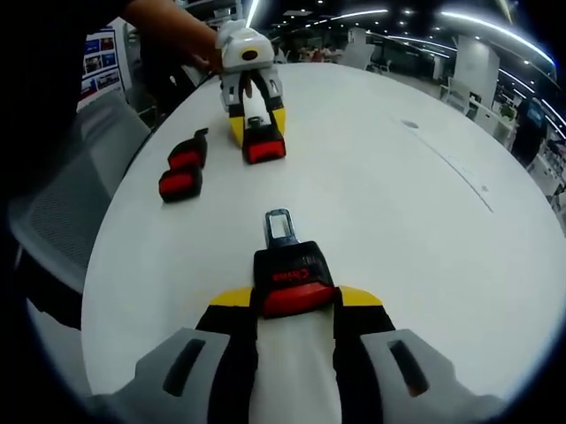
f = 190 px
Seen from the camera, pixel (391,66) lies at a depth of 342.5 cm.
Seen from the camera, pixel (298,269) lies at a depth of 11.3 cm.
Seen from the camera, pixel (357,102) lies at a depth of 42.1 cm.
